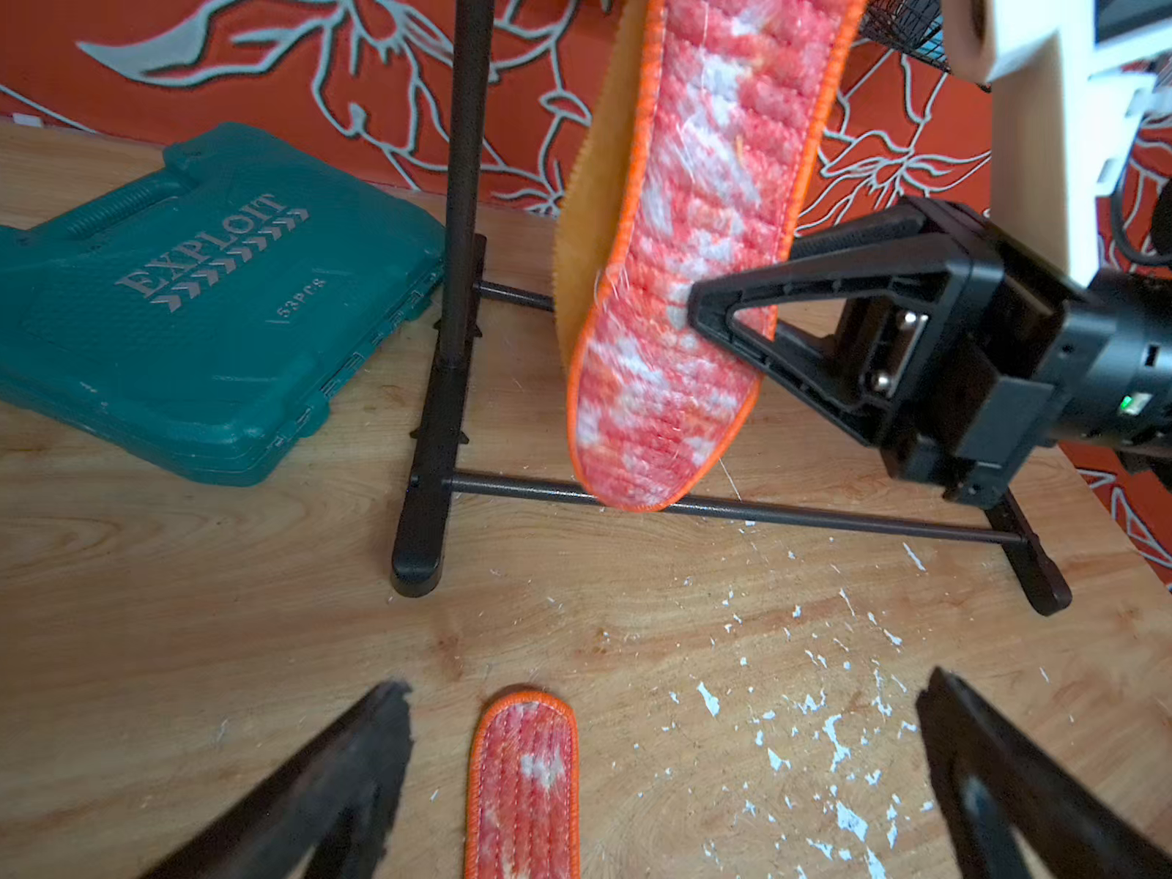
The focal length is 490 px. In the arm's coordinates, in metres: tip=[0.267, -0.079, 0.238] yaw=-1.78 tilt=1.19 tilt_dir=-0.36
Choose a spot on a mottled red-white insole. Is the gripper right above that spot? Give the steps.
Mottled red-white insole: at (662, 398)
Spot straight below the gripper: (506, 803)
Gap right in the image ≈ 0.016 m
Gap up in the image ≈ 0.105 m
Image right, in the arm's axes = (cos(yaw), sin(yaw)) = (cos(-1.78), sin(-1.78)) = (-0.208, -0.978)
Image up, in the arm's axes = (-sin(yaw), cos(yaw)) = (0.978, -0.208)
Move = gap right * image right + gap up * image up = 0.016 * (-0.208, -0.978) + 0.105 * (0.978, -0.208) = (0.099, -0.037) m
Target = tip + move = (0.267, -0.079) + (0.099, -0.037) = (0.366, -0.116) m
Length of the move = sqrt(0.099^2 + (-0.037)^2) = 0.106 m
Lined up (within 0.02 m)? 0.106 >= 0.02, so no
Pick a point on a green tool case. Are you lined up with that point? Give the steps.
Green tool case: at (179, 319)
Spot straight below the gripper: (506, 803)
Gap right in the image ≈ -0.228 m
Gap up in the image ≈ 0.203 m
Image right, in the arm's axes = (cos(yaw), sin(yaw)) = (cos(-1.78), sin(-1.78)) = (-0.208, -0.978)
Image up, in the arm's axes = (-sin(yaw), cos(yaw)) = (0.978, -0.208)
Move = gap right * image right + gap up * image up = -0.228 * (-0.208, -0.978) + 0.203 * (0.978, -0.208) = (0.246, 0.181) m
Target = tip + move = (0.267, -0.079) + (0.246, 0.181) = (0.513, 0.102) m
Length of the move = sqrt(0.246^2 + 0.181^2) = 0.305 m
Lined up (within 0.02 m)? 0.305 >= 0.02, so no
